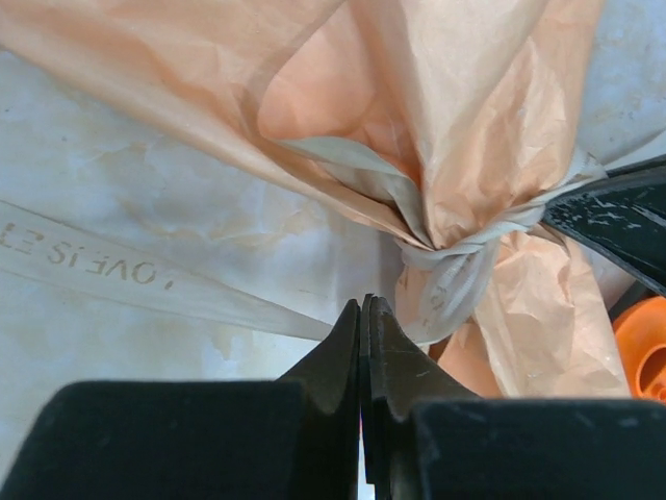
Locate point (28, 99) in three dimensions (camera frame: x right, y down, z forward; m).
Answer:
(-0.114, -0.057, 0.178)

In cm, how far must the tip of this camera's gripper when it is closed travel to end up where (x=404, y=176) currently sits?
4.9

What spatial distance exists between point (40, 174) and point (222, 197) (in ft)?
0.223

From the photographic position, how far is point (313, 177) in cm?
17.2

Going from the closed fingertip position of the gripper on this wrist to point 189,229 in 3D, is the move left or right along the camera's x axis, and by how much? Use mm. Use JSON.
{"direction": "left", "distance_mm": 73}

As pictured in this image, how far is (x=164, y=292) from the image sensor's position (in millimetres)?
197

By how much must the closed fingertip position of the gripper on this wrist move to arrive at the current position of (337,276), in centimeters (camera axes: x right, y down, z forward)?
(-0.9, -0.6, 7.0)

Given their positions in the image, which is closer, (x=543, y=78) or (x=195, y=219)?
(x=543, y=78)

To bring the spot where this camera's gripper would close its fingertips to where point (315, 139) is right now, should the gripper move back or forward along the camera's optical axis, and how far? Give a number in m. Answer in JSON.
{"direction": "forward", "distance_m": 0.018}

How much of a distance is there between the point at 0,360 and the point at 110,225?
68 millimetres

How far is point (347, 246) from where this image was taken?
0.218 metres

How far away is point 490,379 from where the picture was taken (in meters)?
0.189

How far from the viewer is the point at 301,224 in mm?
211

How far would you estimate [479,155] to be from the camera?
0.531 ft

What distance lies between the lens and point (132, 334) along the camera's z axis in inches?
7.85

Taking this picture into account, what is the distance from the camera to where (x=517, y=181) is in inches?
6.55

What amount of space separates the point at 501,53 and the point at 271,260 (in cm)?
12.7

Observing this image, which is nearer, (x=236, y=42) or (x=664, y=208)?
(x=664, y=208)

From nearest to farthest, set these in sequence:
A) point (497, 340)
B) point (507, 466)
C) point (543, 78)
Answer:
point (507, 466)
point (543, 78)
point (497, 340)

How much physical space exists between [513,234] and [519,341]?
0.048 m

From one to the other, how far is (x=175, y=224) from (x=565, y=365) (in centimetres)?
18.2

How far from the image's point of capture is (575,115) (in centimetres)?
16.8

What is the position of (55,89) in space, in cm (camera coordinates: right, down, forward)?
(-10.6, -6.2, 17.9)

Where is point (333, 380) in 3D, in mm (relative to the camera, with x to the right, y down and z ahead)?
(0, 24, 81)

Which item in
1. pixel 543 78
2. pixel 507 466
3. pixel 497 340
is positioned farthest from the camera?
pixel 497 340

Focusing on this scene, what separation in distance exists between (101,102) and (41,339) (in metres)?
0.098

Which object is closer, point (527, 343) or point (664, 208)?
point (664, 208)
